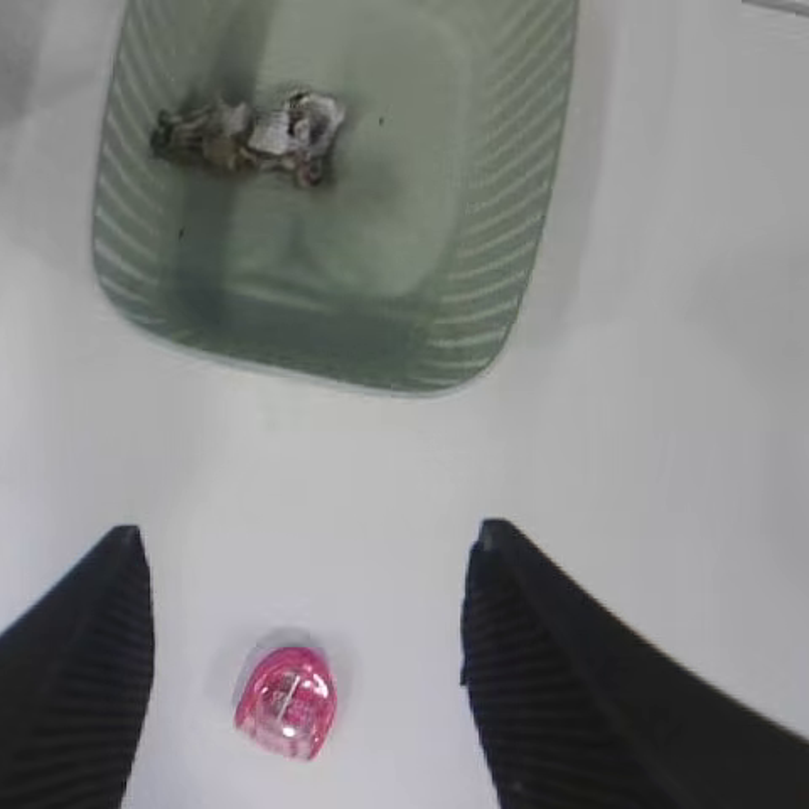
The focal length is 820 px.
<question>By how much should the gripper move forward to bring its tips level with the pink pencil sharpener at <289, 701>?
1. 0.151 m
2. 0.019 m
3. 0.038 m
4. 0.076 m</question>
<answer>1</answer>
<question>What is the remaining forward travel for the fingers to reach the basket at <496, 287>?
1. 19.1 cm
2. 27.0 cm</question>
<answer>1</answer>
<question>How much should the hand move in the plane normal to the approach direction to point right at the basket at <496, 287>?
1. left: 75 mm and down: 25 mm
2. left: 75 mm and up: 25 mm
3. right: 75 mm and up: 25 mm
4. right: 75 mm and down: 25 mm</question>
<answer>4</answer>
